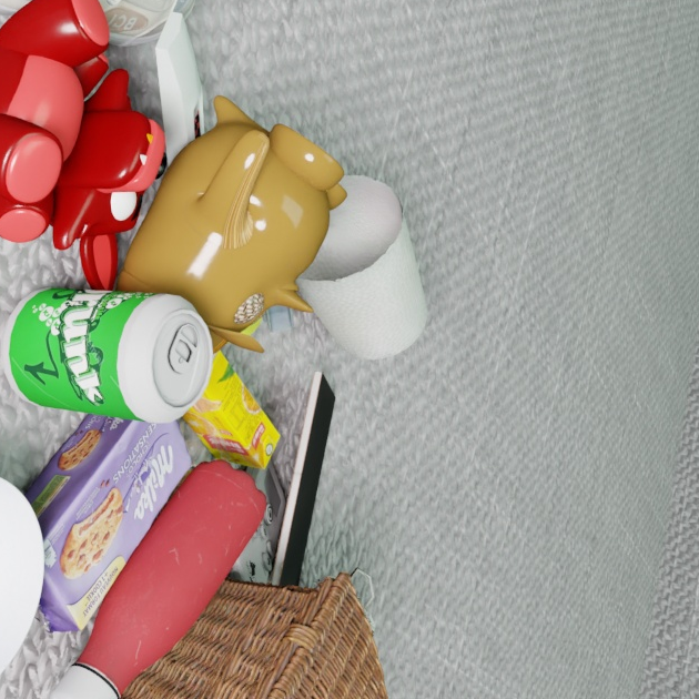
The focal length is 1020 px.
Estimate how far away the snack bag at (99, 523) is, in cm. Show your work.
Edges: (175, 422), (45, 619)
True size ~ 18.2 cm
Size in the image = sqrt((175 - 45)**2 + (619 - 422)**2) = 236 px
Distance = focal length * true size / size in the image = 1020 * 18.2 / 236 = 78.7 cm
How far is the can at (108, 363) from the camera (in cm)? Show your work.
Edges: (1, 346), (214, 358)
True size ~ 15.0 cm
Size in the image = sqrt((214 - 1)**2 + (358 - 346)**2) = 213 px
Distance = focal length * true size / size in the image = 1020 * 15.0 / 213 = 71.8 cm
